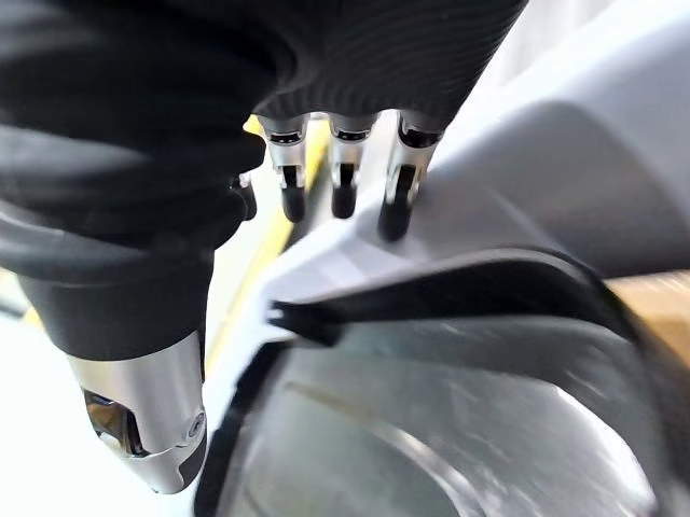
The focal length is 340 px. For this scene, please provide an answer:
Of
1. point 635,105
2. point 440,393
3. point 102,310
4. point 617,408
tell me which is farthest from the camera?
point 440,393

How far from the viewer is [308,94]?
0.258 feet

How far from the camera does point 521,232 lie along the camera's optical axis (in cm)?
12.3

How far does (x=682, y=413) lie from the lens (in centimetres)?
9.7

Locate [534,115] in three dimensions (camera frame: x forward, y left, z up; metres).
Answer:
(0.096, -0.057, 0.045)

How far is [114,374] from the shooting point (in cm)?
6.8

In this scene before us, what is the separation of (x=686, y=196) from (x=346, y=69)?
9.8 centimetres

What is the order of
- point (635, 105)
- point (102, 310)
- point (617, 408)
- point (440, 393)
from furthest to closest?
point (440, 393) > point (617, 408) > point (635, 105) > point (102, 310)

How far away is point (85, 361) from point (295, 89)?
7.0 centimetres

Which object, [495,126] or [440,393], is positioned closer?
[495,126]

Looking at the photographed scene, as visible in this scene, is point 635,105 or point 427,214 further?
point 427,214

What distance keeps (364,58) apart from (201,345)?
0.231ft

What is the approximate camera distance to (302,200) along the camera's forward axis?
0.166 meters

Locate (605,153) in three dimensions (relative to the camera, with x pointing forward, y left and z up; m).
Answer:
(0.093, -0.076, 0.033)

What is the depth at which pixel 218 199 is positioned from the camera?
0.062 meters

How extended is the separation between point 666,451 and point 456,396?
0.067m

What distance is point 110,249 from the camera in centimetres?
5.1

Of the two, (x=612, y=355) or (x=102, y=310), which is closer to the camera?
(x=102, y=310)

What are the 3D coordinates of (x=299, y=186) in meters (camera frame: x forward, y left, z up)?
(0.156, 0.014, 0.040)

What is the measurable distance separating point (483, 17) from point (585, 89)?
1.75 inches

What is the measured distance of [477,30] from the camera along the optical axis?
0.064m

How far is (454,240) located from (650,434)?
0.086 meters

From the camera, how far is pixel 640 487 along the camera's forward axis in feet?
0.329
